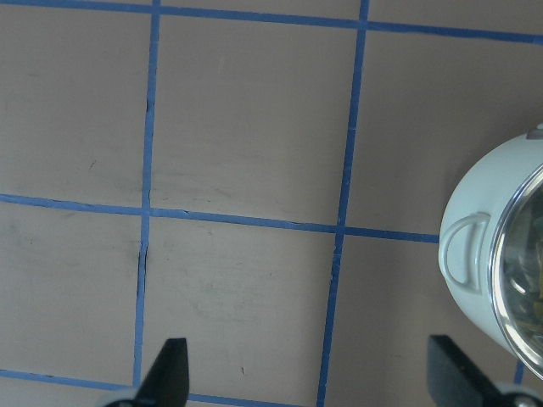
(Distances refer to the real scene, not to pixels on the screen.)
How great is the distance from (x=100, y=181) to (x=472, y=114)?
0.445 m

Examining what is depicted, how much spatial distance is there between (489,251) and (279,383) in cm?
30.5

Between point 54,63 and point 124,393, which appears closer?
point 54,63

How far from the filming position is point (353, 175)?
0.462m

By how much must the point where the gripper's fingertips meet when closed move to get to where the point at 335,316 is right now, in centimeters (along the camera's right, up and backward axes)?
(6.2, -8.2, -32.3)

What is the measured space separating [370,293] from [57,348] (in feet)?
1.339

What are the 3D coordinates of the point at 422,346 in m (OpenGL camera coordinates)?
(0.181, -0.177, -0.482)

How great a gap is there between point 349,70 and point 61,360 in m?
0.514

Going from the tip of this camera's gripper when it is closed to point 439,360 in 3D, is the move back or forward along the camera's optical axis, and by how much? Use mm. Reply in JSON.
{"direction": "back", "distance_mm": 27}

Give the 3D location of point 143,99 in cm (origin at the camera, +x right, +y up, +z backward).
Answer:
(-15.6, 12.2, -46.4)

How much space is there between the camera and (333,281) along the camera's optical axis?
1.570 ft

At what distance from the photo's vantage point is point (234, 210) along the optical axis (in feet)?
1.557

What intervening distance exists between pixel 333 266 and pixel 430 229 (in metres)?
0.122

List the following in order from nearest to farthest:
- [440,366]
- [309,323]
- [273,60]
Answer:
[440,366] < [273,60] < [309,323]

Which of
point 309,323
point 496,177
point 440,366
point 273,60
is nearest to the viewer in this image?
point 440,366

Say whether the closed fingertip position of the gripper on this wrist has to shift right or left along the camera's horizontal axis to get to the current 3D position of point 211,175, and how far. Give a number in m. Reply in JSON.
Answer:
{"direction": "left", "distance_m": 0.088}

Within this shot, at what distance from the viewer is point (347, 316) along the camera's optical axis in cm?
48.3

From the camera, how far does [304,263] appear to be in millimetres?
478

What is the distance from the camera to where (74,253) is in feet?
1.614

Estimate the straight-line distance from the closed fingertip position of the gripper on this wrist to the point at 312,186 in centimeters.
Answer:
31.7

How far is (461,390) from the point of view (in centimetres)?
11.7

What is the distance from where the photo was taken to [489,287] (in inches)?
13.43

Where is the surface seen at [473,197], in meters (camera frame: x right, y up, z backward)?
(0.196, 0.005, -0.389)

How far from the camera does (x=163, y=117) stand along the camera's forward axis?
1.527 feet

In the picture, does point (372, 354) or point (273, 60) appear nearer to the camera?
point (273, 60)

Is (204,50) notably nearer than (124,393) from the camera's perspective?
Yes

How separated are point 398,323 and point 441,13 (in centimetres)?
36.3
